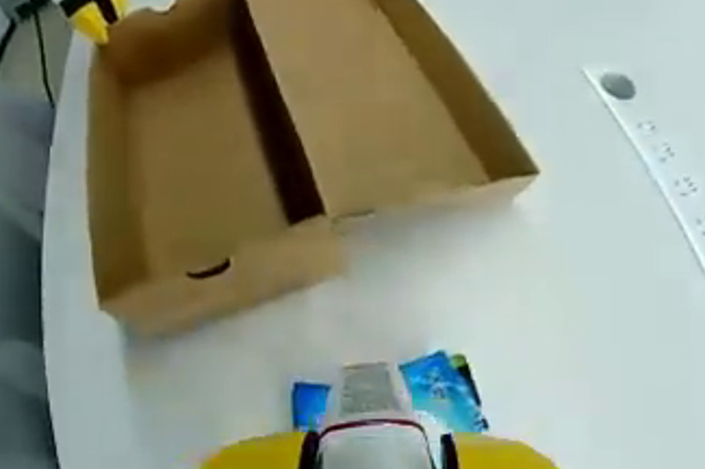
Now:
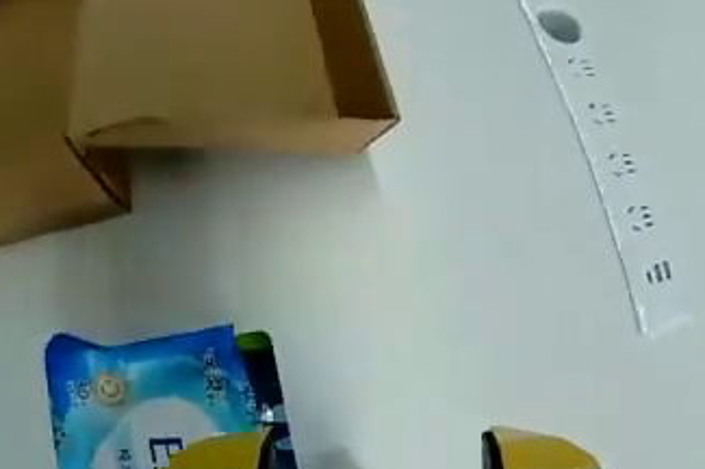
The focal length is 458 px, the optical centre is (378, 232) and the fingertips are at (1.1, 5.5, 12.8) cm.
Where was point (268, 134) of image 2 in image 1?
[448, 199]
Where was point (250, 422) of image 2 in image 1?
[475, 417]
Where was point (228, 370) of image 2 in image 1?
[453, 382]
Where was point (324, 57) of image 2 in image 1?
[461, 133]
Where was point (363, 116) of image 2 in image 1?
[510, 175]
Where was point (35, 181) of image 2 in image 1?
[286, 256]
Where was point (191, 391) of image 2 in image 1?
[427, 403]
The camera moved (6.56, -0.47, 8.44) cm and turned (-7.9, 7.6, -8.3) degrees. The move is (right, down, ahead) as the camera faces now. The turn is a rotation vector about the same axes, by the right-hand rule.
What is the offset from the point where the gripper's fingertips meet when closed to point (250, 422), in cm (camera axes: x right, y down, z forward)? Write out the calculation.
In image 1: (475, 417)
Lens distortion: too large to triangulate
Estimated depth ~ 18.4 cm
Right of the camera ~ -5.7 cm
Down from the camera ~ 8.4 cm
Offset = (right, down, depth) - fingertips = (-5.7, 8.4, 18.4) - (1.1, 5.5, 12.8) = (-6.8, 2.9, 5.6) cm
Between the fingers? no
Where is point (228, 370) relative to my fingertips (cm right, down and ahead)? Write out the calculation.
In image 1: (453, 382)
Lens distortion: too large to triangulate
Estimated depth ~ 19.1 cm
Right of the camera ~ -6.7 cm
Down from the camera ~ 6.2 cm
Offset = (right, down, depth) - fingertips = (-6.7, 6.2, 19.1) - (1.1, 5.5, 12.8) = (-7.8, 0.7, 6.3) cm
Between the fingers? no
